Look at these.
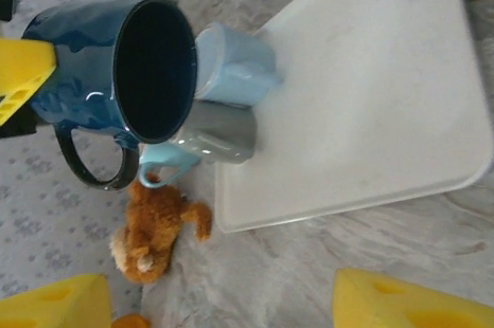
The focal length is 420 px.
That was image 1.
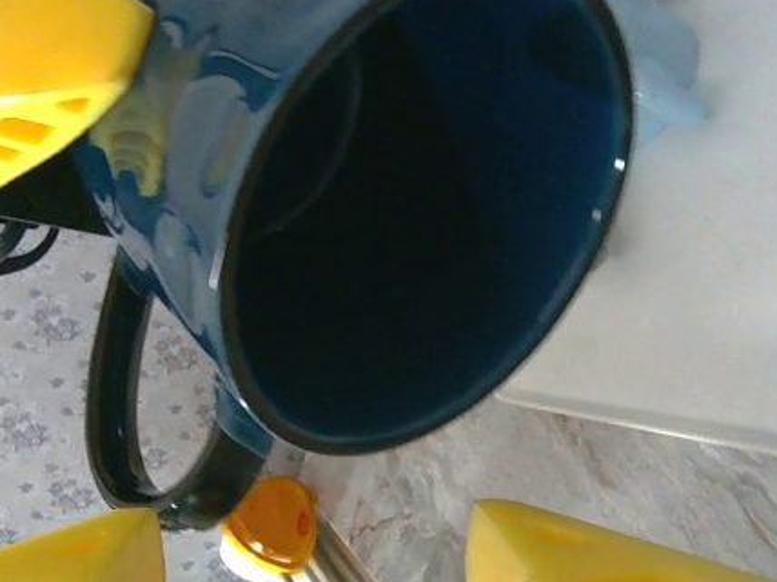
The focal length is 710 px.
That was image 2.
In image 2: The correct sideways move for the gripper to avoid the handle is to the right.
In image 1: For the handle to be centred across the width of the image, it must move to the right.
